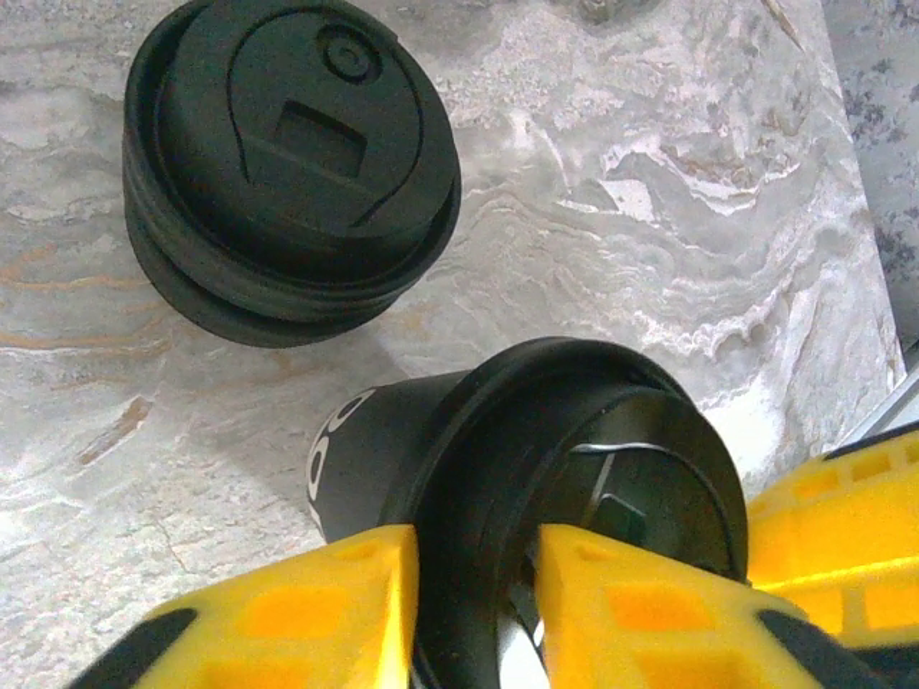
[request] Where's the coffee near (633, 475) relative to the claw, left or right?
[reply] right
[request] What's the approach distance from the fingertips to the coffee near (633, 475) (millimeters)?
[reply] 21
